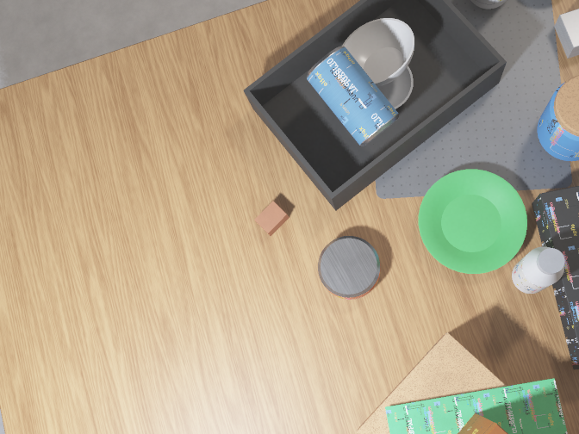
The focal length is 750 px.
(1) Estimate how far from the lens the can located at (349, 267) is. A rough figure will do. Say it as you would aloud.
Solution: One hundred one centimetres.
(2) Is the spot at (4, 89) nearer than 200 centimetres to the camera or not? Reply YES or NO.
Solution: YES.
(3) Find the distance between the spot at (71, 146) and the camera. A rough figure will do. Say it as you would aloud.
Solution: One hundred fourteen centimetres.
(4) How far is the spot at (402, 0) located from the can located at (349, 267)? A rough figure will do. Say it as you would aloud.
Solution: Forty-one centimetres.
